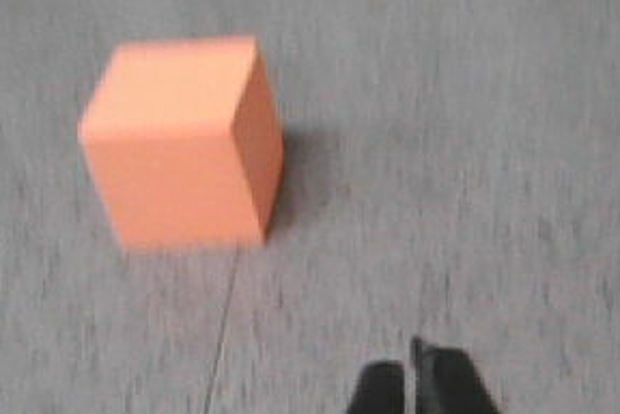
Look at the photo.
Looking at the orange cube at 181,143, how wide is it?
8.4 cm
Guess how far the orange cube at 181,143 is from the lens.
39.9 cm
